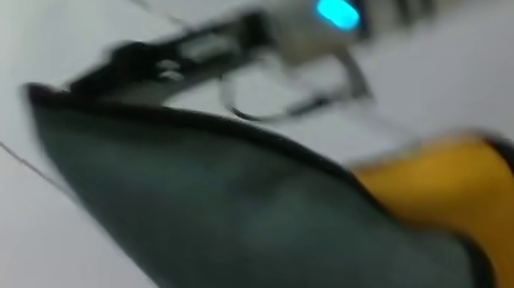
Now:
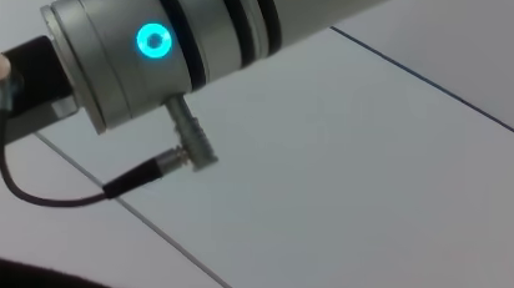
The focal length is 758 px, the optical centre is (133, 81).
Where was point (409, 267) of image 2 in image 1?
out of view
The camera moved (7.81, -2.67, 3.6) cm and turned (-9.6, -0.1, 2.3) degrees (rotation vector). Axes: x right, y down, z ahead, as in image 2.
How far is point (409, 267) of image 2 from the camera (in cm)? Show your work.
In image 1: out of view, so can't triangulate
Depth by eye ≈ 64.5 cm
